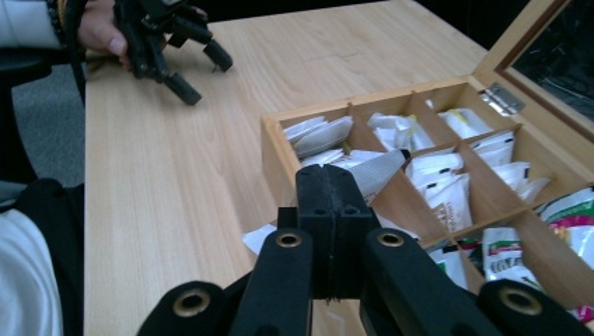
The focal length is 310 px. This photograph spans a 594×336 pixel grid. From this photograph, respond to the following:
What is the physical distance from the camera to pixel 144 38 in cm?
33.5

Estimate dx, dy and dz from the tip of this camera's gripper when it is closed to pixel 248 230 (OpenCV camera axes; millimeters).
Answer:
(-51, 49, 160)

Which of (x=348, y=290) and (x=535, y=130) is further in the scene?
(x=535, y=130)

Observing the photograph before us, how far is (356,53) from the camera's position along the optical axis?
47.4 centimetres

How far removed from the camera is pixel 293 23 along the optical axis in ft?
1.721

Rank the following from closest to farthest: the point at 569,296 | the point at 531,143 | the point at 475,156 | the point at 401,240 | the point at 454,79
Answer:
1. the point at 401,240
2. the point at 569,296
3. the point at 475,156
4. the point at 531,143
5. the point at 454,79

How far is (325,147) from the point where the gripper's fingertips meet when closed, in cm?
16.7

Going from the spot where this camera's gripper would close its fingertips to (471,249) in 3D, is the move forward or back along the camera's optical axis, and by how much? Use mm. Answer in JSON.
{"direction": "forward", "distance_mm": 88}

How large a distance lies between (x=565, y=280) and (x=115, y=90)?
0.477 meters

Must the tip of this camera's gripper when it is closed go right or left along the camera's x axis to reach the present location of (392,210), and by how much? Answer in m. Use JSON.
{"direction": "right", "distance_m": 0.068}

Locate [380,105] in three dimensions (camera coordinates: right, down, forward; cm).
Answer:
(7.9, -5.9, 28.7)

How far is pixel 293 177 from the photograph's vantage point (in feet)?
0.718

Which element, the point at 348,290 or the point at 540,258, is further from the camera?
the point at 540,258

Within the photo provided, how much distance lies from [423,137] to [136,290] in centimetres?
27.7

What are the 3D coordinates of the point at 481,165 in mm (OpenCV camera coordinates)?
(147, -2, 241)

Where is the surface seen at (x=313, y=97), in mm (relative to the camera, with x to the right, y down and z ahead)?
(22, -92, 398)

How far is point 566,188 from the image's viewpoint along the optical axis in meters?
0.247

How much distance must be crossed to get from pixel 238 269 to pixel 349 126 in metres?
0.154

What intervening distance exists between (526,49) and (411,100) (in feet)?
0.378

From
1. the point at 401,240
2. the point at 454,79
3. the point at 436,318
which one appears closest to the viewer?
the point at 436,318

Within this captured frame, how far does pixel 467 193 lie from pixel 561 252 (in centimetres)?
7.0

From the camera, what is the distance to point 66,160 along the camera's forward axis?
108.5 centimetres

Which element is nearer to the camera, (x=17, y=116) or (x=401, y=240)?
(x=401, y=240)

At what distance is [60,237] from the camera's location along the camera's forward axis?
1.035ft

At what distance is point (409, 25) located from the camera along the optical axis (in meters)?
0.547

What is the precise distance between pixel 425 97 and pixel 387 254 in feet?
0.904

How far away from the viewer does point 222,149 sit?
0.331m
